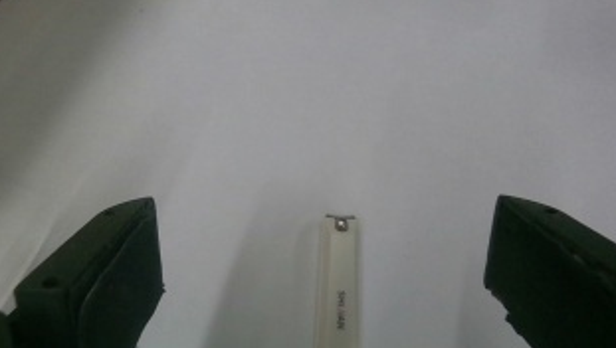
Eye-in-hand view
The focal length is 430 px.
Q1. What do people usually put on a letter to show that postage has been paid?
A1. A stamp

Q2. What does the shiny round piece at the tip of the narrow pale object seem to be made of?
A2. It seems to be made of metal.

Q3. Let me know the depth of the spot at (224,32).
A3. 0.199 meters.

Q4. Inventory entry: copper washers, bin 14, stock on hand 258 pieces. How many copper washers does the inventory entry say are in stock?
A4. The entry lists 258 pieces in stock.

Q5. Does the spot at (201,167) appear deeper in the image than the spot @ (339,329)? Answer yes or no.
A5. Yes.

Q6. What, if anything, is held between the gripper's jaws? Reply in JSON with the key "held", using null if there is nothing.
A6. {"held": null}

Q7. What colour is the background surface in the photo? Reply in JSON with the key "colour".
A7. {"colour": "white"}

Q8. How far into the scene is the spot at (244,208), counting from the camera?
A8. 0.162 meters.

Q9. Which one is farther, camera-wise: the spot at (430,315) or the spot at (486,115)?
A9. The spot at (486,115).

